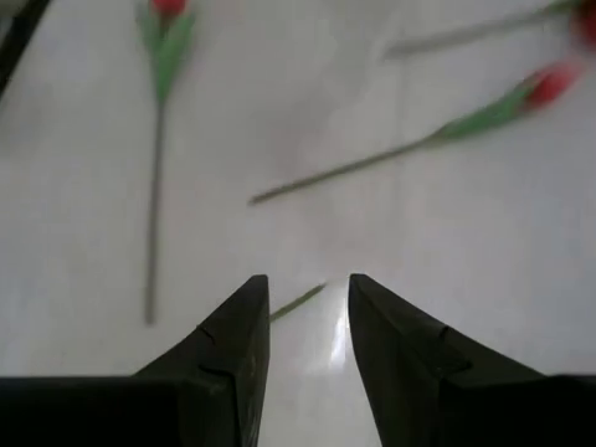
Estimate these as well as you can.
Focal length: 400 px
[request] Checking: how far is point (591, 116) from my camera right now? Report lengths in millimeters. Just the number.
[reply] 423
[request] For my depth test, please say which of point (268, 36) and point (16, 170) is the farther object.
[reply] point (268, 36)
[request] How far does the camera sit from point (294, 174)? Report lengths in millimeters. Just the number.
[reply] 342
